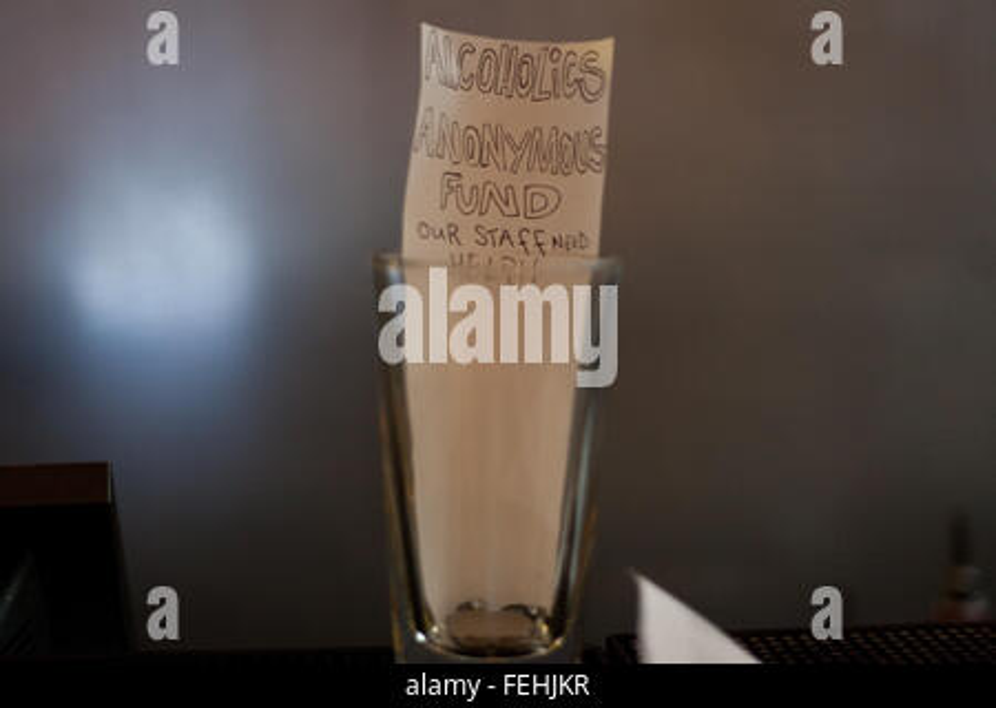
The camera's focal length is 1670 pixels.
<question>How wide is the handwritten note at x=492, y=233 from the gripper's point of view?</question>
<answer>Approx. 7 centimeters</answer>
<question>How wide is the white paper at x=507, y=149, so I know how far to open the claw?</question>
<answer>Approx. 8 centimeters</answer>
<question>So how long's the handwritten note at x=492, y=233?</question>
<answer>Approx. 23 centimeters</answer>
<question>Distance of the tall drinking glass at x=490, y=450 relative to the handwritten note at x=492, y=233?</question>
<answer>Approx. 13 centimeters</answer>
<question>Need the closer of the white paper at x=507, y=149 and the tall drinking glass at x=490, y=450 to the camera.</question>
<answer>The tall drinking glass</answer>
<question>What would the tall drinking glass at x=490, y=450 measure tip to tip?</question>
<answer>Approx. 14 centimeters</answer>
